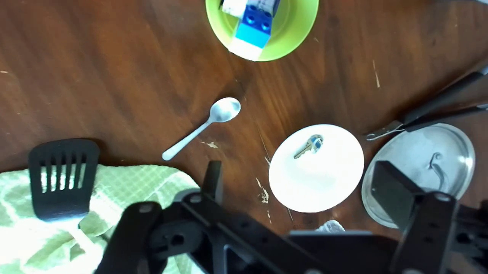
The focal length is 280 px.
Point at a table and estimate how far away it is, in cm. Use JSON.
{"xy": [114, 95], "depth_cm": 35.2}
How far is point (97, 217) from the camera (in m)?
0.40
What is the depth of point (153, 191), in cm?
37.9
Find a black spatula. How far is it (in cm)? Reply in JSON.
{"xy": [63, 203], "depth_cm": 34.4}
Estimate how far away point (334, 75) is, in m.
0.38
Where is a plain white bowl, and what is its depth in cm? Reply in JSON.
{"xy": [316, 186], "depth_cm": 42.4}
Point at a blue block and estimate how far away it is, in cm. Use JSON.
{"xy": [258, 18], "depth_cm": 27.8}
